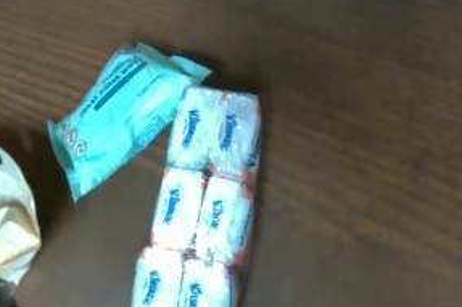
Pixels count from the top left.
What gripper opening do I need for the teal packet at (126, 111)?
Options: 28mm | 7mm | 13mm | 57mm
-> 57mm
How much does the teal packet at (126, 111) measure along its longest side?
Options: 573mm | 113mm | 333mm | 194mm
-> 113mm
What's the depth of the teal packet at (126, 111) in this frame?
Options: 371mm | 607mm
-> 371mm
